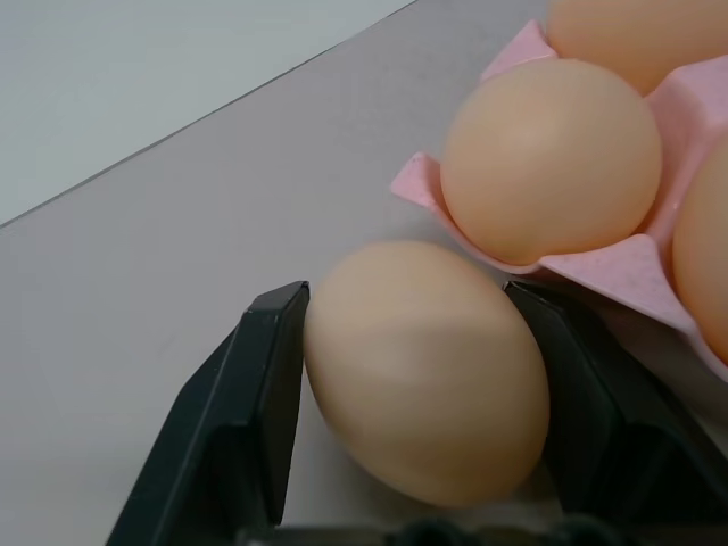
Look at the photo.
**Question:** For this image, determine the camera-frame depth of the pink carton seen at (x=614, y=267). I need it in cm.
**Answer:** Looks like 6.4 centimeters.

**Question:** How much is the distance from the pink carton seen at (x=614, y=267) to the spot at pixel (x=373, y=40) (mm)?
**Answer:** It's about 132 millimeters.

